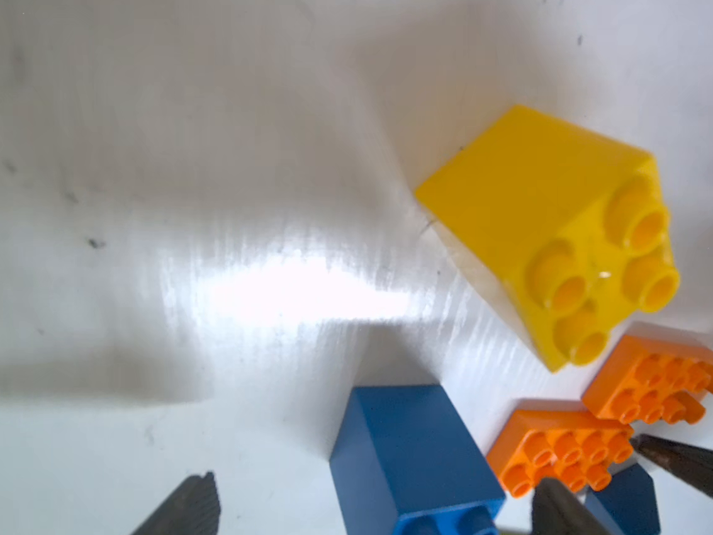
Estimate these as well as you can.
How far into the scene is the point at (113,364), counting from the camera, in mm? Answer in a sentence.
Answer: The depth of the point at (113,364) is 100 mm.
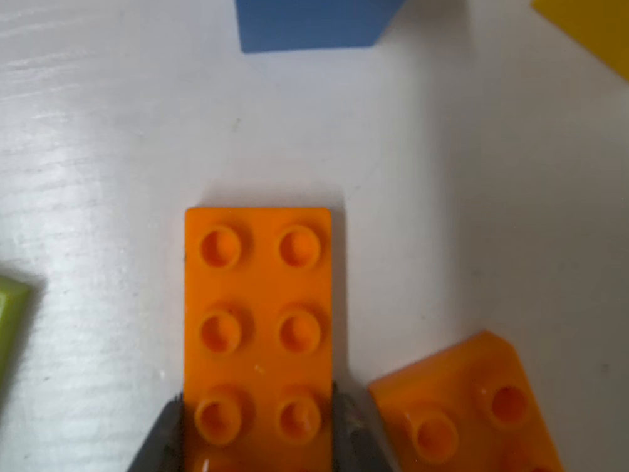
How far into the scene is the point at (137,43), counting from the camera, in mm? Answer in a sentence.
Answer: The depth of the point at (137,43) is 92 mm.
